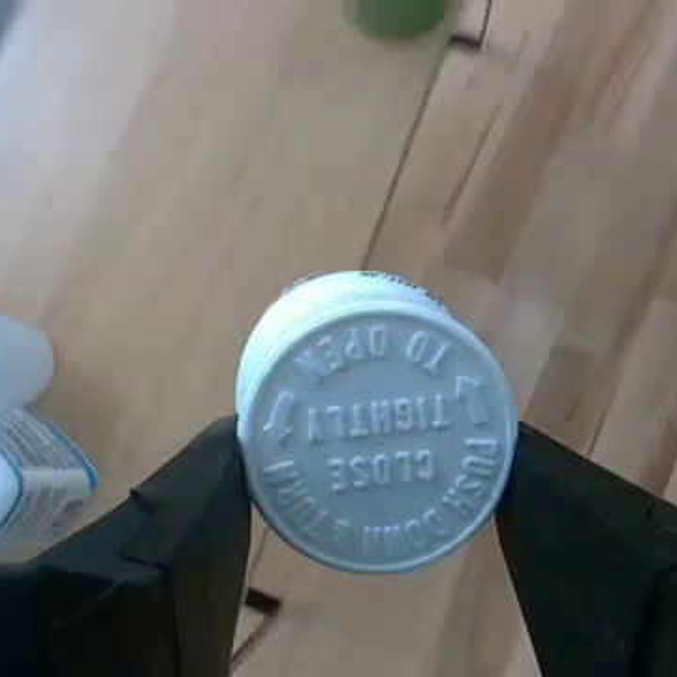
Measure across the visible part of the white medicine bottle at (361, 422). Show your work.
Physical size ≈ 4.1 cm
Edges: (237, 422), (518, 422)
Size in the image = 518 − 237 = 281 px
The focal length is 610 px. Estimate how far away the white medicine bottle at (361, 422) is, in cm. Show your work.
Depth = focal length × physical size / size in the image = 610 × 4.1 / 281 = 8.9 cm
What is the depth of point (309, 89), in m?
0.272
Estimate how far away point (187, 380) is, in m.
0.254
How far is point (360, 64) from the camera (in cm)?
27.0
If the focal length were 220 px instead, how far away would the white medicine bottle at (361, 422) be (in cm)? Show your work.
Depth = focal length × physical size / size in the image = 220 × 4.1 / 281 = 3.2 cm
